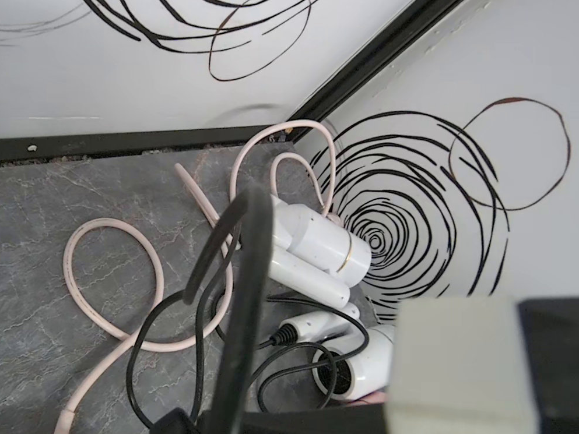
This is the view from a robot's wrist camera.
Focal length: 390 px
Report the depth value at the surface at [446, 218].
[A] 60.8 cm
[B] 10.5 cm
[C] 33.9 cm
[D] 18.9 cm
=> [A] 60.8 cm
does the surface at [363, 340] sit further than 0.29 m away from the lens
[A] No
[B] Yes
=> [B] Yes
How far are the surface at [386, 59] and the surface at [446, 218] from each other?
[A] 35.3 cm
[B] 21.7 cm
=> [B] 21.7 cm
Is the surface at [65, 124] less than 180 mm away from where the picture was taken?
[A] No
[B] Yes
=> [A] No
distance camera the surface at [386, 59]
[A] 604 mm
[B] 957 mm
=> [A] 604 mm
